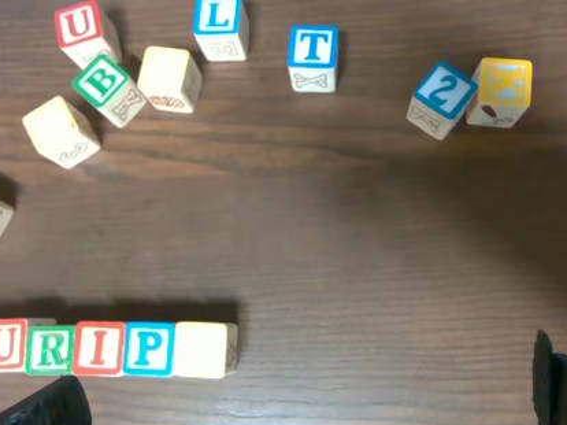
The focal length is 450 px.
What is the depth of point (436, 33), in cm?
30.9
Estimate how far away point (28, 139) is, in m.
0.321
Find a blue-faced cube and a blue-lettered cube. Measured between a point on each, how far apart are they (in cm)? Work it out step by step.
Blue-faced cube: at (314, 43), depth ≈ 28.1 cm
Blue-lettered cube: at (219, 29), depth ≈ 28.8 cm
Difference across the image ≈ 6.3 cm
Depth difference = 28.8 - 28.1 = 0.7 cm
Straight-line distance = sqrt(difference across the image^2 + depth difference^2) = sqrt(6.3^2 + 0.7^2) = 6.3 cm
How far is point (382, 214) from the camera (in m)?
0.289
